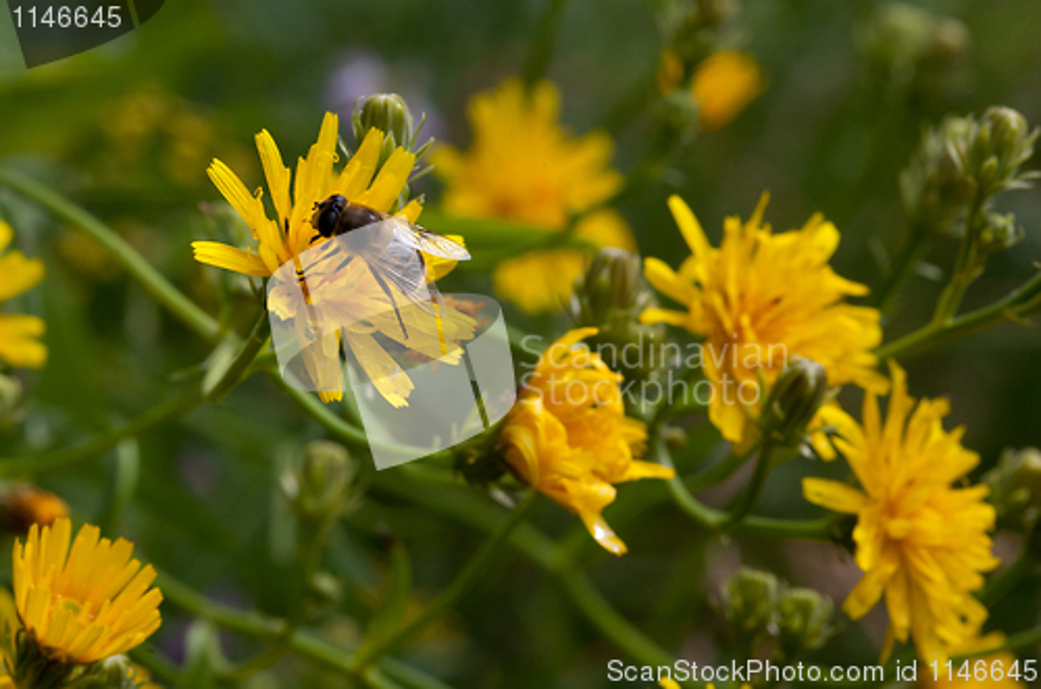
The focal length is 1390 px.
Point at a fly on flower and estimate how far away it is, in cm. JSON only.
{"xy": [384, 250], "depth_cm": 9.9}
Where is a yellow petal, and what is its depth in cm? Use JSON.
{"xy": [275, 175], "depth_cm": 9.7}
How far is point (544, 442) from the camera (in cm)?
11.0
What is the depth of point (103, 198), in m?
0.179
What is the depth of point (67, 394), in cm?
15.9
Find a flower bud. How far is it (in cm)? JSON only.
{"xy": [619, 313], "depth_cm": 12.2}
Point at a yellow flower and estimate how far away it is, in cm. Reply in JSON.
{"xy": [915, 521], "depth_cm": 12.5}
